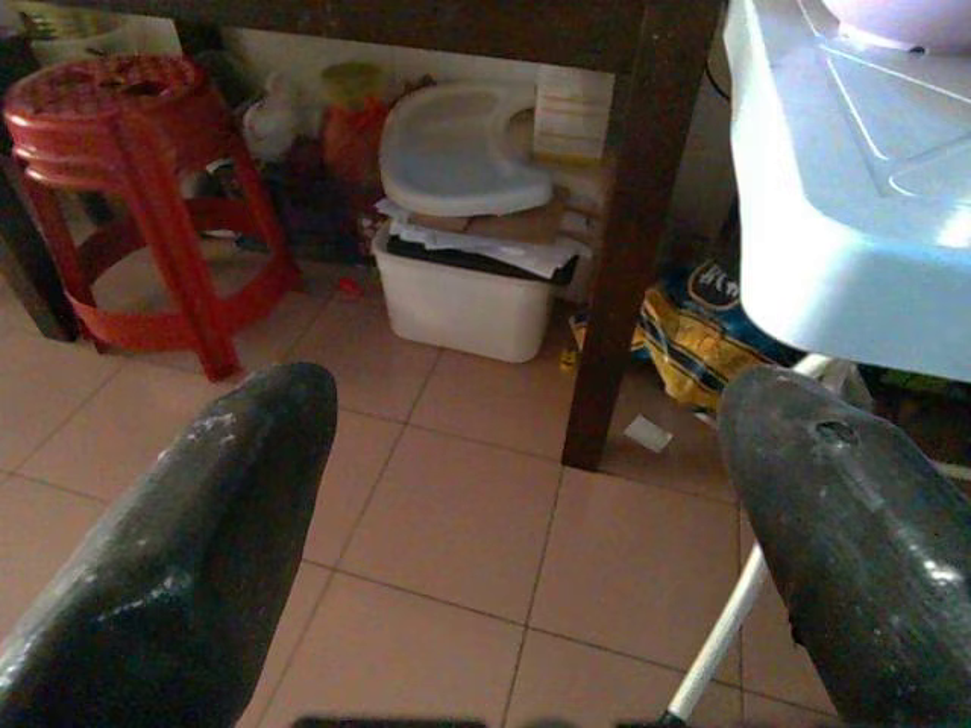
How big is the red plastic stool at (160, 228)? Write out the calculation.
True size ≈ 53.0 cm
Opposite edges: (93, 60), (220, 377)
Size in the image = sqrt((220 - 93)^2 + (377 - 60)^2) = 341 px
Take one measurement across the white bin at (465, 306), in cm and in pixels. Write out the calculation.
True size ≈ 30.1 cm
Opposite edges: (381, 276), (543, 335)
Size in the image = sqrt((543 - 381)^2 + (335 - 276)^2) = 172 px
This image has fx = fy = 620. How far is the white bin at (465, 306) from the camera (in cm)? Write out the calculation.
Distance = focal length * true size / size in the image = 620 * 30.1 / 172 = 108.5 cm
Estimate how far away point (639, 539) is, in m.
0.90
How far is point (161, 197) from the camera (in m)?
0.90
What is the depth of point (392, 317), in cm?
114.4
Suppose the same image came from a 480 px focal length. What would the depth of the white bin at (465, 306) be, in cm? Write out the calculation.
Distance = focal length * true size / size in the image = 480 * 30.1 / 172 = 84.0 cm
